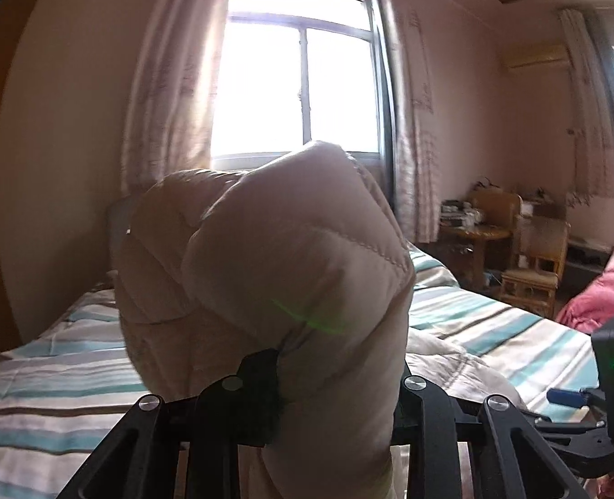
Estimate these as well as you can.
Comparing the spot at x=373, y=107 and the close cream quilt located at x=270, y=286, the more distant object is the spot at x=373, y=107.
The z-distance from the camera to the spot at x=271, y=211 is 0.08 m.
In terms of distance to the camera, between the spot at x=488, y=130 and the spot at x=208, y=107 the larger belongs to the spot at x=488, y=130.
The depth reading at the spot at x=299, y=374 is 0.07 m.
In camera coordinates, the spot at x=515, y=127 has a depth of 2.23 m.
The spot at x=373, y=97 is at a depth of 1.61 m.
